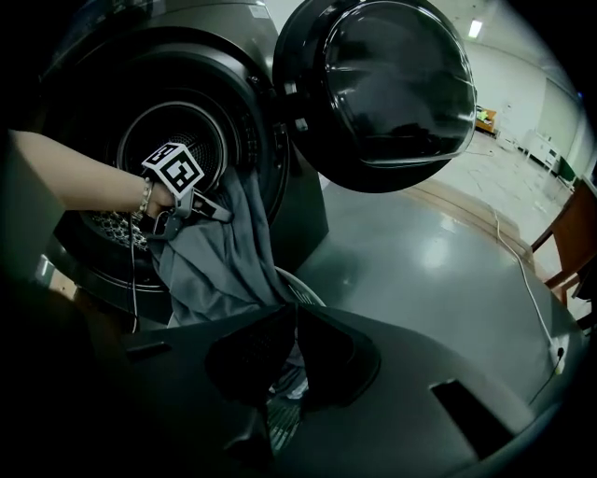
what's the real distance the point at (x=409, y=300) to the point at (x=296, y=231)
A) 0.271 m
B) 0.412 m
B
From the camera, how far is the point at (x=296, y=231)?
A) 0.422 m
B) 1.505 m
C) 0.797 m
A
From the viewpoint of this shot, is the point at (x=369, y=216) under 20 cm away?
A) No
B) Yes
A
